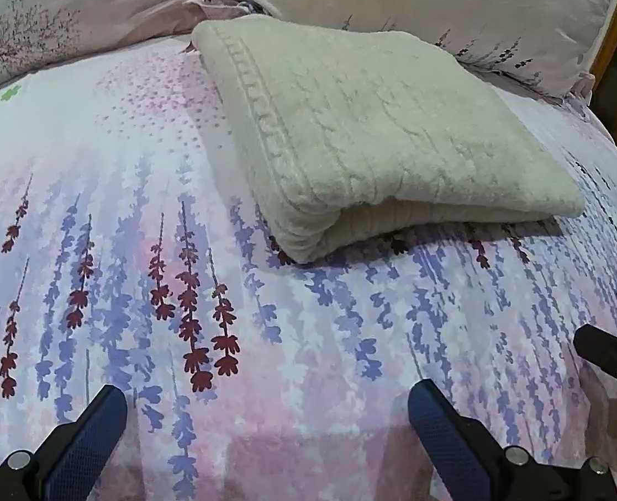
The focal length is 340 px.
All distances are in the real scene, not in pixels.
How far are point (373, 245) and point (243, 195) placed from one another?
67 millimetres

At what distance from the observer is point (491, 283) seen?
0.160 meters

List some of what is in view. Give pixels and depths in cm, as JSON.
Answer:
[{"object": "cream knitted sweater", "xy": [380, 133], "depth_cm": 12.9}, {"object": "flowered bed sheet", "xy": [103, 260], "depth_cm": 13.1}]

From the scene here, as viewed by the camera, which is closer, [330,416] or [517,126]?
[330,416]

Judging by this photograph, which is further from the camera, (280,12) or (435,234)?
(280,12)

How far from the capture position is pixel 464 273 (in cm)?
15.7

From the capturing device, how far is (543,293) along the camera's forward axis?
164 mm

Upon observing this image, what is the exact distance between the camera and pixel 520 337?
0.144m

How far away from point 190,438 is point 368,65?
19.3 centimetres

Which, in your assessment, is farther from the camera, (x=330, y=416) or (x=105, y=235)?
(x=105, y=235)

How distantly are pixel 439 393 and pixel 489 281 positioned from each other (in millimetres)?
88

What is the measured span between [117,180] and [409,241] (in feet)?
0.507

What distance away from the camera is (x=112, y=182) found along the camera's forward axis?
15.9cm

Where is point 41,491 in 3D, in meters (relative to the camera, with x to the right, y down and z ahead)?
(-0.058, 0.052, 0.042)

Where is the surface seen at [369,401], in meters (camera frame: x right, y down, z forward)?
(0.023, 0.054, 0.114)

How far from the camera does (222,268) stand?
137 mm

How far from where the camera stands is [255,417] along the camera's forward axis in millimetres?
104

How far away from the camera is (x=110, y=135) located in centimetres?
18.4
